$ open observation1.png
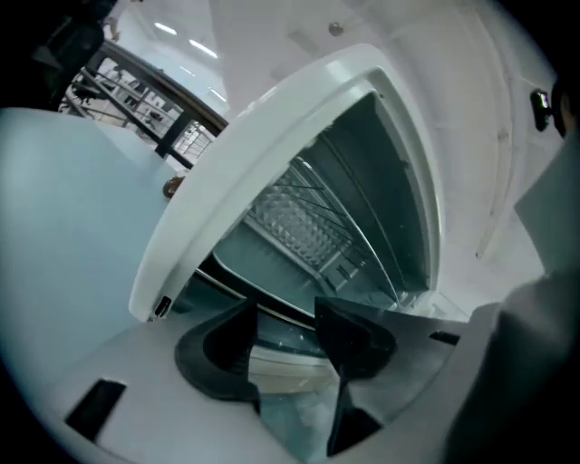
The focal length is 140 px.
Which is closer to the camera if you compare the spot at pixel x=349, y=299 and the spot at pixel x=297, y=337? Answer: I'd say the spot at pixel x=297, y=337.
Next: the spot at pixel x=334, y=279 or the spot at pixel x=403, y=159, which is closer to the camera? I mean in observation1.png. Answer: The spot at pixel x=403, y=159 is closer.
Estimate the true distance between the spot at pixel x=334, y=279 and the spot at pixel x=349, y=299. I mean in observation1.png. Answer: I get 75 millimetres.
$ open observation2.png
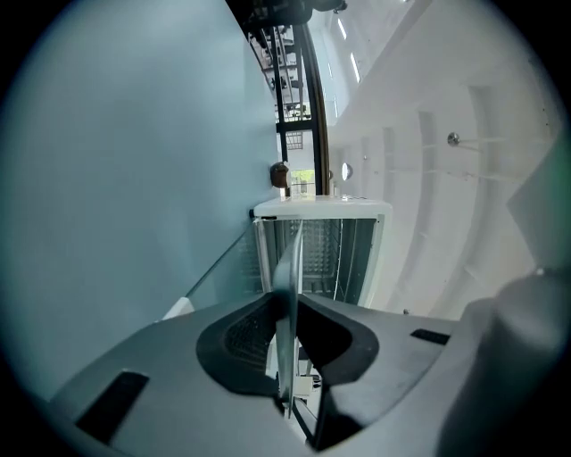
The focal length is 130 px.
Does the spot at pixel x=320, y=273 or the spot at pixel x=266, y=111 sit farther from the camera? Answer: The spot at pixel x=320, y=273 is the more distant one.
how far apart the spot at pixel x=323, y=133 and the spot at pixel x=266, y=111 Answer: Somewhere around 364 millimetres.
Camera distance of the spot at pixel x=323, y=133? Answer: 611 millimetres or so.
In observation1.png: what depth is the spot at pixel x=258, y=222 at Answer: It's 314 millimetres away.
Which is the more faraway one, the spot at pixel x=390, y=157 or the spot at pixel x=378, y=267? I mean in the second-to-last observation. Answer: The spot at pixel x=378, y=267, by depth.
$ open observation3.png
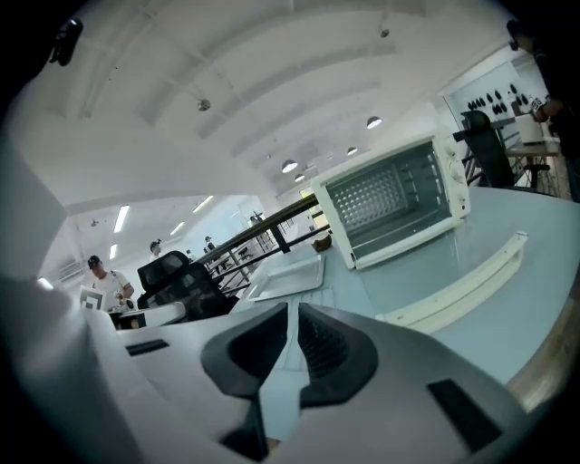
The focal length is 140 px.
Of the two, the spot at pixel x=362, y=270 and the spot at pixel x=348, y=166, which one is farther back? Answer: The spot at pixel x=362, y=270 is the farther one.
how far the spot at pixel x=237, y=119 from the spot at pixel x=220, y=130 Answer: Roughly 491 millimetres in a straight line.
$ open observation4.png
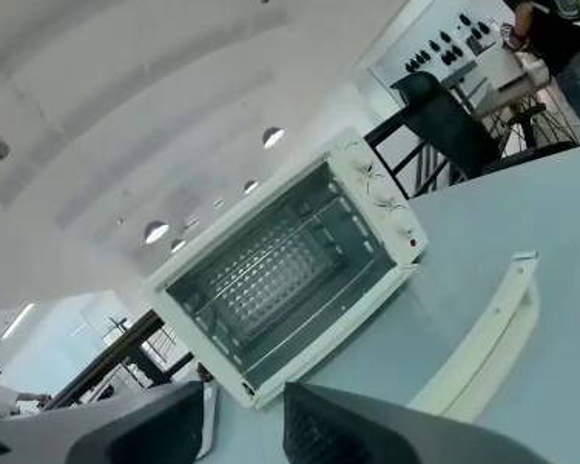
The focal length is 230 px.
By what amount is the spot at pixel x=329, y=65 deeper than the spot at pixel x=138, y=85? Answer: Close to 1402 millimetres.
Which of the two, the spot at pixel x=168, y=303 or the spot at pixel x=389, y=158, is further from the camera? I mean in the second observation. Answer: The spot at pixel x=389, y=158, it's more distant.
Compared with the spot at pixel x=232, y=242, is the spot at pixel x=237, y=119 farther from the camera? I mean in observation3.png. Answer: Yep.
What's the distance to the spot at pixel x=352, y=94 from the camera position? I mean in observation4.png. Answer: It's 4626 millimetres away.
